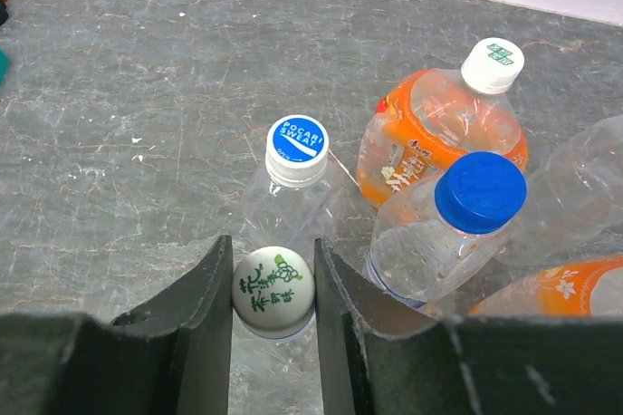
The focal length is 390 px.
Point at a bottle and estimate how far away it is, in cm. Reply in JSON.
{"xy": [444, 118], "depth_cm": 26.0}
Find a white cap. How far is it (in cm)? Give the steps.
Position in the image: (273, 281)
Edges: (273, 246), (273, 338)
Apparent size = 338 - 246 = 92 px
Physical size ≈ 3.1 cm
Distance = focal length * physical size / apparent size = 390 * 3.1 / 92 = 13.1 cm
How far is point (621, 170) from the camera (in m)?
0.225
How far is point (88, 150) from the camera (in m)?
0.432
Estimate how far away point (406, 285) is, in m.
0.201
